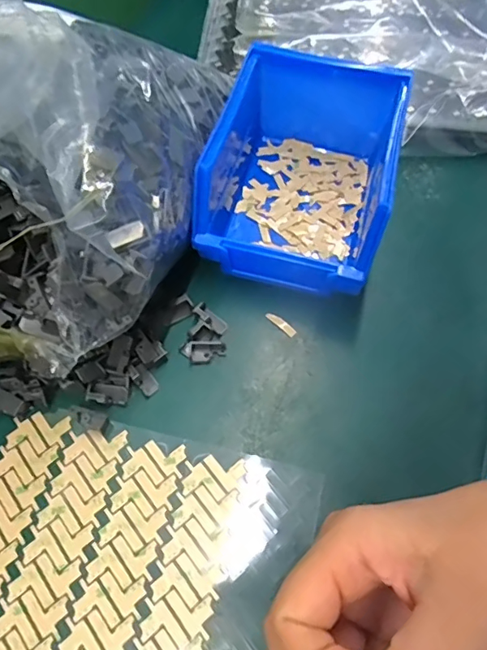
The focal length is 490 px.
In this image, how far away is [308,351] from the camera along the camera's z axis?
29.4cm

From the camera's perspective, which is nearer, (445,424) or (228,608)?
(228,608)

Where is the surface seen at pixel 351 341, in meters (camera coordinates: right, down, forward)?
(0.066, 0.010, 0.299)

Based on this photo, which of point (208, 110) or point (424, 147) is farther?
point (424, 147)

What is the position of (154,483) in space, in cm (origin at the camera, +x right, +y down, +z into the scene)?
(-4.7, 8.4, 26.0)

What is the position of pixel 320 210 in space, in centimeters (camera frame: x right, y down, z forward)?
(5.3, -7.8, 33.8)

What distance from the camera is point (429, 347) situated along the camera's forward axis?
0.986ft

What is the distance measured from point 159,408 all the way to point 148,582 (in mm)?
88

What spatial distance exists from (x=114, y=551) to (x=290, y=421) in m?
0.11

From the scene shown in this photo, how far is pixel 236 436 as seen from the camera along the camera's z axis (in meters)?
0.27

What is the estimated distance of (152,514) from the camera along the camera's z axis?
25.2 centimetres

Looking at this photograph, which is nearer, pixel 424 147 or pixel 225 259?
pixel 225 259

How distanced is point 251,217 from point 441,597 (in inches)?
9.89

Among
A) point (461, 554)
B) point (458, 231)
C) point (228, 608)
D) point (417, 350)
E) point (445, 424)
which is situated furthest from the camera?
point (458, 231)

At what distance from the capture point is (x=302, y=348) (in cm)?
29.5

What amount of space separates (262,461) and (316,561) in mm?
97

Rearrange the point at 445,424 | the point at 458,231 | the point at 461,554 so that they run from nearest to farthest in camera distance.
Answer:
1. the point at 461,554
2. the point at 445,424
3. the point at 458,231

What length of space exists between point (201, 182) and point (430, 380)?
6.90 inches

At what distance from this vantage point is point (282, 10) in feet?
1.37

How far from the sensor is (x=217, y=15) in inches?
16.75

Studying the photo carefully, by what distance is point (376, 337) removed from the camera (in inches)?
11.92

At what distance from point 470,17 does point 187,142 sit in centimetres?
31.0

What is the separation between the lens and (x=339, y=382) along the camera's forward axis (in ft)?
0.94
